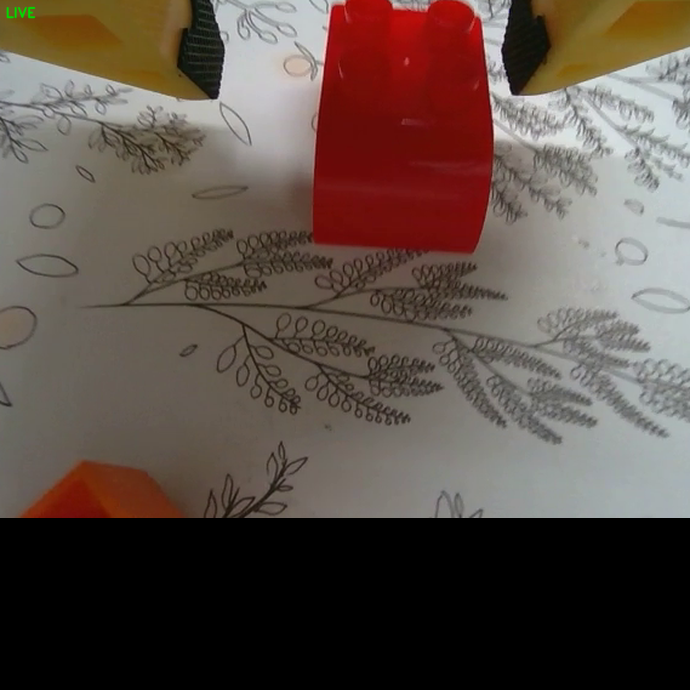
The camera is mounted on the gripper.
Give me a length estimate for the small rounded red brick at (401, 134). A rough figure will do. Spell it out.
Two inches.
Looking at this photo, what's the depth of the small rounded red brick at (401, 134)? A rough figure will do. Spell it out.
Three inches.
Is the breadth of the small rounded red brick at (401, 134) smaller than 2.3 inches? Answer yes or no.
Yes.
